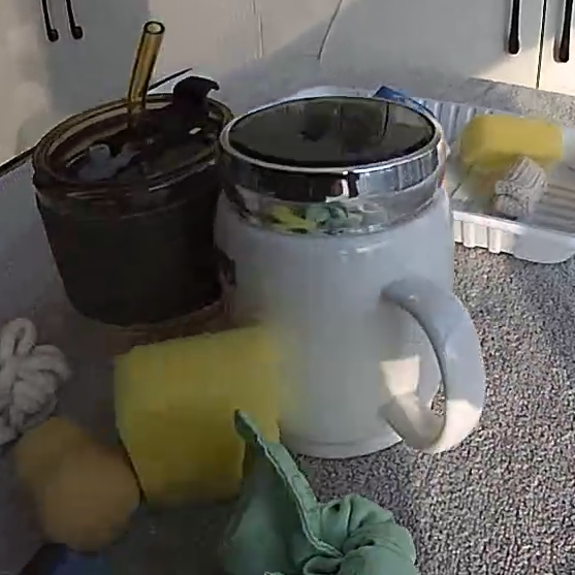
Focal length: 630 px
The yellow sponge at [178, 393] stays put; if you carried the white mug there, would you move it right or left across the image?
left
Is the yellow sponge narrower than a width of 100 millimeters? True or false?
true
